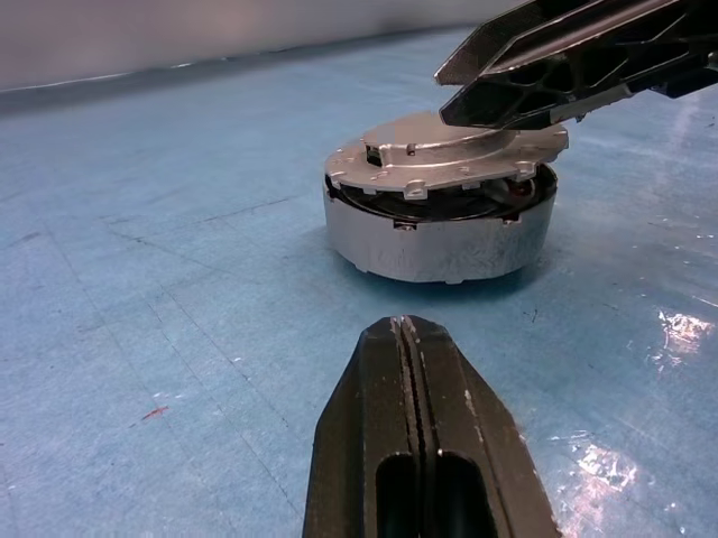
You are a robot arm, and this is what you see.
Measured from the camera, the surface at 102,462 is 120mm away.
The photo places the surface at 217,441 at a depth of 124mm.
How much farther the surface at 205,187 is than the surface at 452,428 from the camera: 201mm.
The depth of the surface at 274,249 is 206mm.
